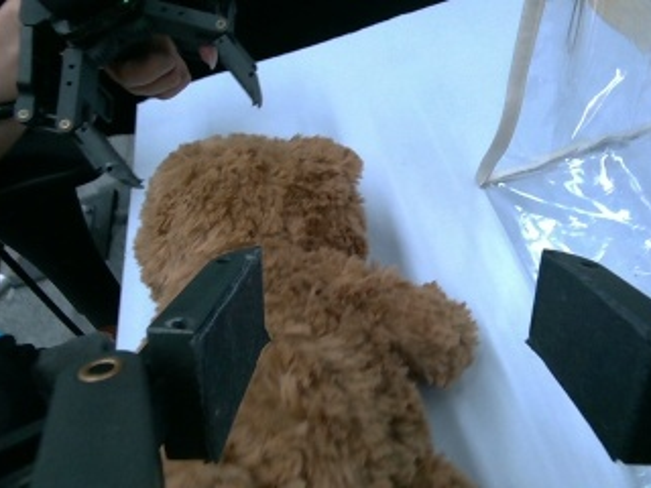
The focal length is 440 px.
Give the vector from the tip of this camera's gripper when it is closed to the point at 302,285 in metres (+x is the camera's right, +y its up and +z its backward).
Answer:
(-0.026, -0.009, -0.078)

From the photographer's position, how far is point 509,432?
0.235m

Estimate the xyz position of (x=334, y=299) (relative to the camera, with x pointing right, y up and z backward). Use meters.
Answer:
(0.004, -0.024, -0.190)

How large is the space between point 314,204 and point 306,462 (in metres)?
0.126

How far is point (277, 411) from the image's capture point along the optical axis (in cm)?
15.4

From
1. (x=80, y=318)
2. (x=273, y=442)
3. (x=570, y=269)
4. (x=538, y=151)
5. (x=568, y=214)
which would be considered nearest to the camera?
(x=570, y=269)

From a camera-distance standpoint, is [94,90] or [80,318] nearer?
[94,90]

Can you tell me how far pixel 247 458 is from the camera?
0.148m

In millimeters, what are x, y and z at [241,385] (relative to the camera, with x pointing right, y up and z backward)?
(-16, -27, -86)

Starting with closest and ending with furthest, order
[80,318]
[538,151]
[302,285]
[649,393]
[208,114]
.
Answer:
[649,393]
[302,285]
[538,151]
[208,114]
[80,318]

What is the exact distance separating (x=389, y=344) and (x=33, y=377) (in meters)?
0.375

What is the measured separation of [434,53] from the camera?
17.83 inches

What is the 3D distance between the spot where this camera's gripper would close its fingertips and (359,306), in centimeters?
8.8

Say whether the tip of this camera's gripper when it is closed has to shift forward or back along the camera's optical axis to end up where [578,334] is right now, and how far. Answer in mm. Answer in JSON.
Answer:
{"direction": "back", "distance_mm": 30}

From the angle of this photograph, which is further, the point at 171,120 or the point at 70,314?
the point at 70,314

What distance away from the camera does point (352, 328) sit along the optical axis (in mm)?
182

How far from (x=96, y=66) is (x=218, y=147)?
9.6cm

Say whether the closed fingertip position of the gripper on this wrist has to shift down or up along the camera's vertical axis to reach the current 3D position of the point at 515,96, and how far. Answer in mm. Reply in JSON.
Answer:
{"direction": "up", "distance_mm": 94}

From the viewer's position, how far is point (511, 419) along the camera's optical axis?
238 mm

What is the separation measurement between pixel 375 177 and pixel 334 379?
236mm

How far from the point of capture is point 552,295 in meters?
0.091

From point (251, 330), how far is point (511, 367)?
8.37 inches

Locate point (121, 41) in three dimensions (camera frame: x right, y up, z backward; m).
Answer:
(-0.123, 0.122, -0.274)

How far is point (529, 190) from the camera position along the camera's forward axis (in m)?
0.325

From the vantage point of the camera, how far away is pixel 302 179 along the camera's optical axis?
0.237 metres

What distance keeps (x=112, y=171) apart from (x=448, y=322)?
0.196 meters

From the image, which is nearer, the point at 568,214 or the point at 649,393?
the point at 649,393
